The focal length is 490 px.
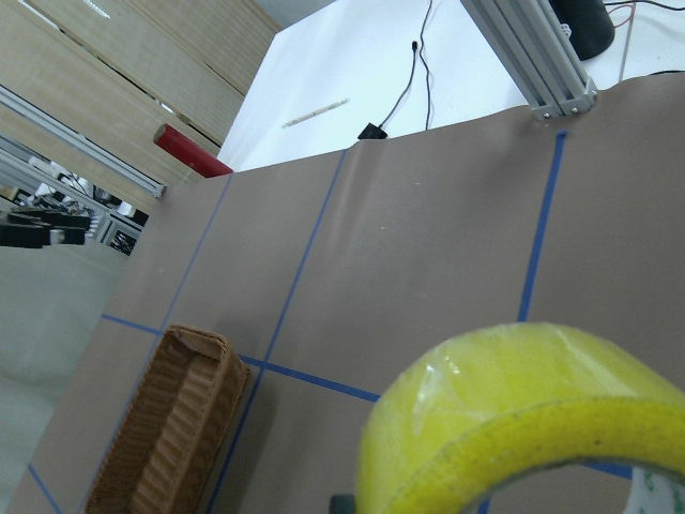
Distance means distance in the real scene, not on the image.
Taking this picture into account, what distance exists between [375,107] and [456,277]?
0.60 meters

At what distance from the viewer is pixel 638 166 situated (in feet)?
1.62

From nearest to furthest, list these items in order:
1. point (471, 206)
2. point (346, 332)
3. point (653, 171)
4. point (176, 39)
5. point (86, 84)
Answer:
point (653, 171), point (471, 206), point (346, 332), point (86, 84), point (176, 39)

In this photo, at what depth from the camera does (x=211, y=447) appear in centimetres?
71.4

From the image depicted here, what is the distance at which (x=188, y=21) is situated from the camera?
208.1cm

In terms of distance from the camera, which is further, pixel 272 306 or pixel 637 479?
pixel 272 306

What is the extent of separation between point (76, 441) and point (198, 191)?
648 mm

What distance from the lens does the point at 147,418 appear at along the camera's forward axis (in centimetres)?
85.6

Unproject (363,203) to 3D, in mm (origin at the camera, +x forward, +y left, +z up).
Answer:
(775, -32, 81)

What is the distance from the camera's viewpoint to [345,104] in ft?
3.85

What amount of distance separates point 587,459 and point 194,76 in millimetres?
2186

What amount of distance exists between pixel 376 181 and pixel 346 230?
0.299ft

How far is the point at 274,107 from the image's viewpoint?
4.729 feet

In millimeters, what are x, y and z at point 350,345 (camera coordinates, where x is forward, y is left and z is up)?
(654, -10, -119)

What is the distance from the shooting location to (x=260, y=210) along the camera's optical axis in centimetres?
100.0

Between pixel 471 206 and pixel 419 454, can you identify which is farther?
pixel 471 206

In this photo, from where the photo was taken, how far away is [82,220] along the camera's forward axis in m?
0.73

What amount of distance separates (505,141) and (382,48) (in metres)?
0.65

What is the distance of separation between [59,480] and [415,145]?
103.5 centimetres

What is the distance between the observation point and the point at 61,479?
1068 millimetres

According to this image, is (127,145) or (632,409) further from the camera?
(127,145)

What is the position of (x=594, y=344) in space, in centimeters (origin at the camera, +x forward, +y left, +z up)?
(14.4, -7.4, -2.6)

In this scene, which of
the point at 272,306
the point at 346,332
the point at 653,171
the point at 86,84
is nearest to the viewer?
the point at 653,171
